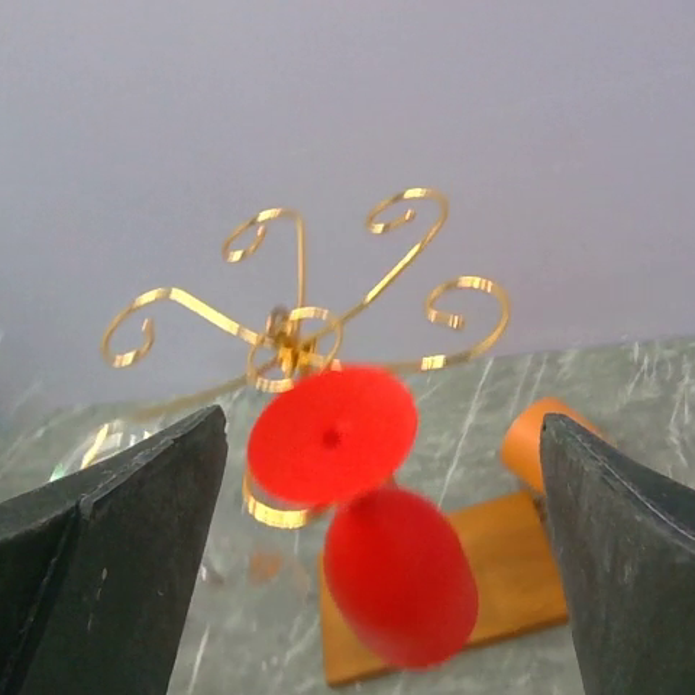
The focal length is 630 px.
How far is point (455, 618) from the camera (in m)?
0.332
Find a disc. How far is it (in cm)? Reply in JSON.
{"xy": [330, 442], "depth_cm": 26.7}
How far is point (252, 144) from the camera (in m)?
0.579
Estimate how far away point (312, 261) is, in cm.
67.3
